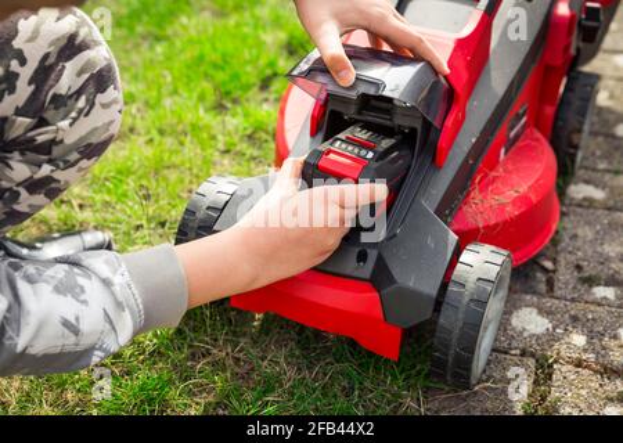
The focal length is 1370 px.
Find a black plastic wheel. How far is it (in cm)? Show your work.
Pixel: (471, 314)
Opposite edges: (450, 385), (490, 247)
Span in pixels = √((490 − 450)² + (385 − 247)²) = 144 px
Real span ≈ 13.8 cm
Depth = focal length × real span ÷ span in pixels = 1370 × 13.8 ÷ 144 = 131.3 cm
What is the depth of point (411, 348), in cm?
142.6
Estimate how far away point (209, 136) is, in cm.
177.8
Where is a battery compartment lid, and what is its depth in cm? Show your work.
Pixel: (378, 80)
Opposite edges: (292, 68), (450, 93)
Span in pixels = √((450 − 292)² + (93 − 68)²) = 160 px
Real span ≈ 15.3 cm
Depth = focal length × real span ÷ span in pixels = 1370 × 15.3 ÷ 160 = 131.0 cm
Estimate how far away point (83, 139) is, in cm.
133.3
